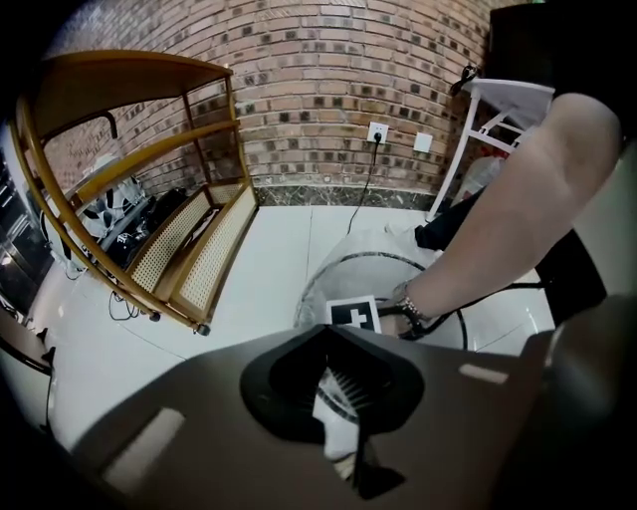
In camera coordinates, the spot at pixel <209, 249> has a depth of 39.5 cm.
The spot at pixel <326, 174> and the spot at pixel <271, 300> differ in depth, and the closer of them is the spot at pixel <271, 300>.
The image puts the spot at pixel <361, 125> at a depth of 52.8 cm.
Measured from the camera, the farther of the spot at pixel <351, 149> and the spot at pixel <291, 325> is the spot at pixel <351, 149>.
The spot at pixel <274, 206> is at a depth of 81.3 cm.
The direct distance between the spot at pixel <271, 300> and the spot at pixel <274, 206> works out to 56.0 cm.
